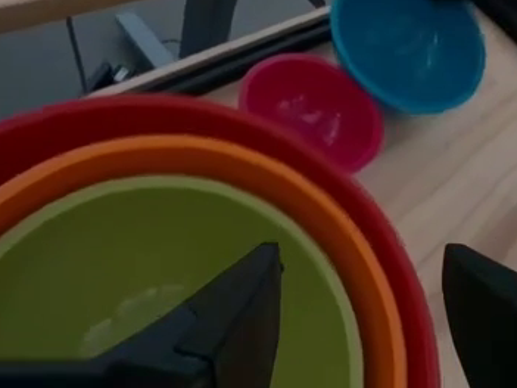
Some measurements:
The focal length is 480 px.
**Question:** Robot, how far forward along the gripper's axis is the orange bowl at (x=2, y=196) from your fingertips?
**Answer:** ~4.2 inches

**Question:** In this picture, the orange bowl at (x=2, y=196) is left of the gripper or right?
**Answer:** left

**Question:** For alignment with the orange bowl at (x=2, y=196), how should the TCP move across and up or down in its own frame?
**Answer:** left 6.4 inches / down 1.0 inches

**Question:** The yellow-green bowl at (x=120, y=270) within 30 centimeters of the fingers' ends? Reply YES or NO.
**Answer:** YES

